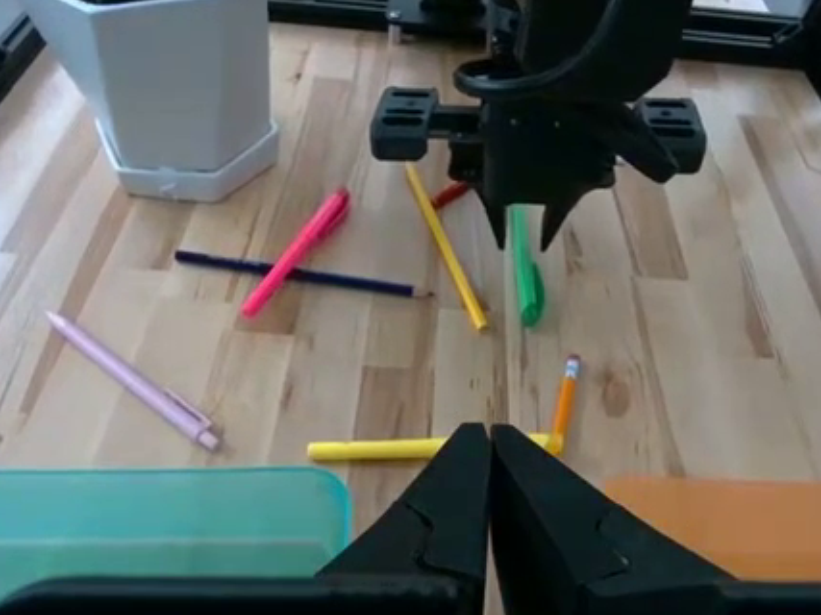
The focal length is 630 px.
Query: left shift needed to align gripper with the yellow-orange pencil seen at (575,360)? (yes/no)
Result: no
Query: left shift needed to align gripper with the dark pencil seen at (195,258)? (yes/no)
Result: yes
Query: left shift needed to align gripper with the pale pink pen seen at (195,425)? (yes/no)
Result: yes
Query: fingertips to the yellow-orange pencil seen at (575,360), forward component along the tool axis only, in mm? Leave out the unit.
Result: 265
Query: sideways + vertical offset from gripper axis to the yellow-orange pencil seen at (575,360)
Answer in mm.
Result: right: 73, then down: 84
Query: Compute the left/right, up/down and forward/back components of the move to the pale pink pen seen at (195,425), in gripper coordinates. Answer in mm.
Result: left: 145, then down: 101, then forward: 208
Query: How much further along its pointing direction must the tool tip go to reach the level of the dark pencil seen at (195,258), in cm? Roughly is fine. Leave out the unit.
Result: 31
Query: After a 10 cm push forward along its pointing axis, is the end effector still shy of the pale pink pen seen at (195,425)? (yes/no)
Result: yes
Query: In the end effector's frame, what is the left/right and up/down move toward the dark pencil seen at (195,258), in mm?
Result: left: 175, then down: 30
